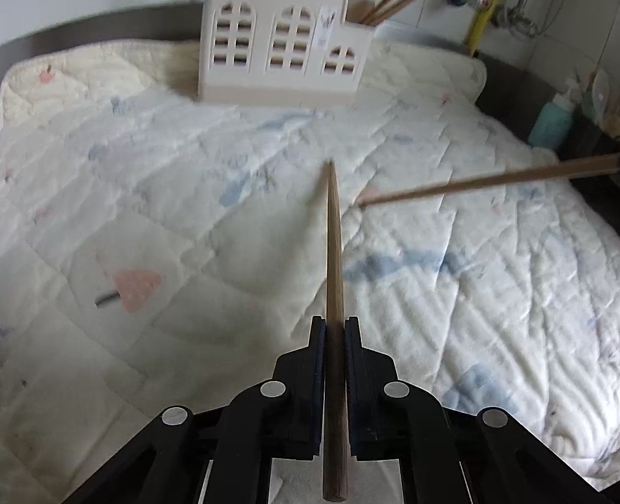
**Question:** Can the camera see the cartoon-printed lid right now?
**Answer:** no

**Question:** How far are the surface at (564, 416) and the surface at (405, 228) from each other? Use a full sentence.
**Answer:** The Euclidean distance from the surface at (564, 416) to the surface at (405, 228) measures 168 mm.

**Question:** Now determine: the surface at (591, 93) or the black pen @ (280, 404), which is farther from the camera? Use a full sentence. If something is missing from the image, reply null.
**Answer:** null

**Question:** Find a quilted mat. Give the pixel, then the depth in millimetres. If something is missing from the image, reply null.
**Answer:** (178, 222), 186 mm

